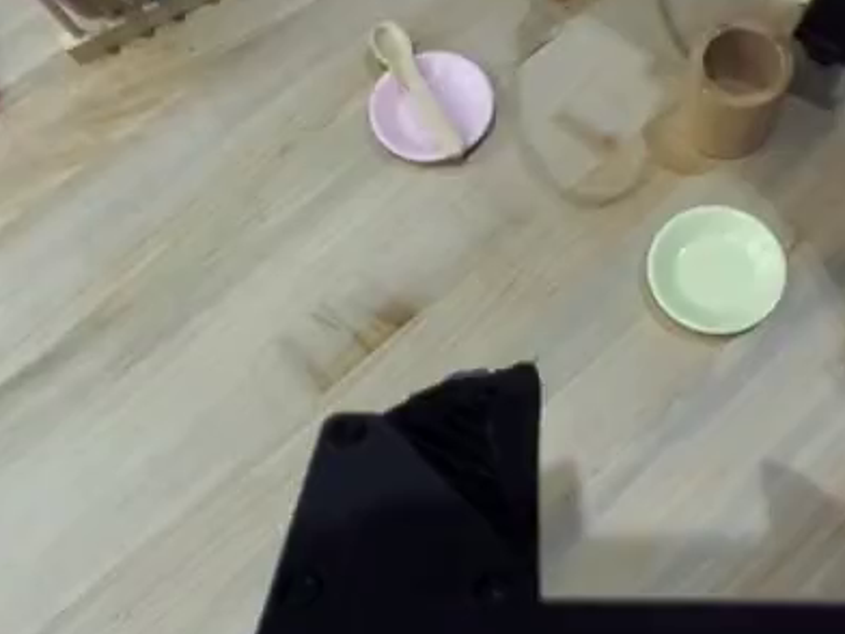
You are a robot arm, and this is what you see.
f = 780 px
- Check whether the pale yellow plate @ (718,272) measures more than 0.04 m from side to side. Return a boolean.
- True
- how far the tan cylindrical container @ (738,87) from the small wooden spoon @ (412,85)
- I'd say 20.4 cm.
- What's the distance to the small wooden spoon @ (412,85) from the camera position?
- Depth: 50.3 cm.
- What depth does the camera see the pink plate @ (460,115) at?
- It's 49.9 cm away.
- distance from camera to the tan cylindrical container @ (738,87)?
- Close to 47.8 cm.
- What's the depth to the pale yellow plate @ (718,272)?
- I'd say 46.0 cm.
